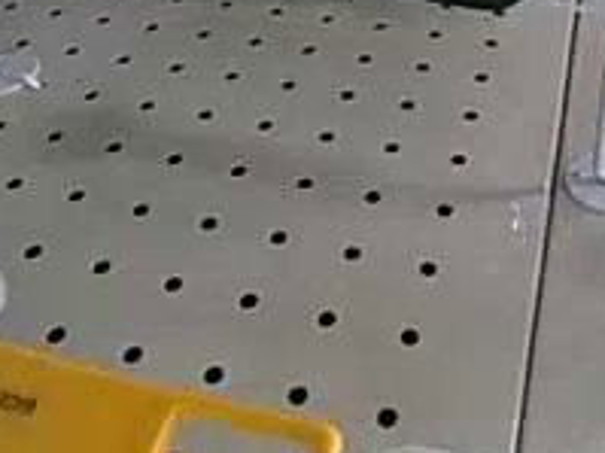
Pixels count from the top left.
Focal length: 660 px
Looking through the camera, point (269, 180) is about 27.6 centimetres away.
The distance from the camera to the stiff handle seen at (95, 421) comes out to 12.1 centimetres.
Between point (183, 308) and point (247, 117), the distance is 10.1 centimetres.
From where the picture was taken, point (92, 247) is about 26.3 centimetres away.
From the viewpoint, point (518, 10) is farther than point (481, 293) by approximately 10.4 centimetres.
